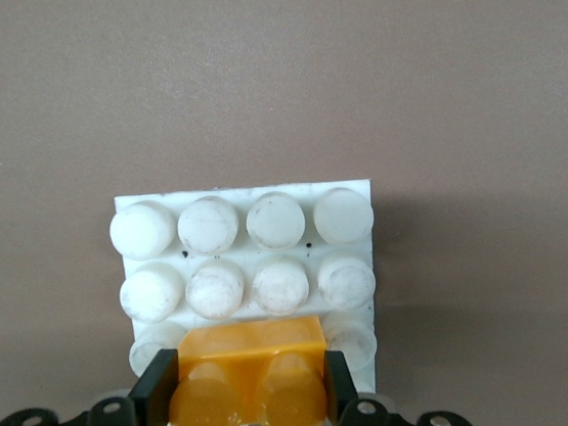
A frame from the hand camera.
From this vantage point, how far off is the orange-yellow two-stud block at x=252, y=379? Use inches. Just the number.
6.0

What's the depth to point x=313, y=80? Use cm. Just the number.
19.5

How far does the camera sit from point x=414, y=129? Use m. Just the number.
0.199

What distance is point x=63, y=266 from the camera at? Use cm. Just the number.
20.7

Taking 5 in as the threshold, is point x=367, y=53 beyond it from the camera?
Yes.

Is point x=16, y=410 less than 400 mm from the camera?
Yes.

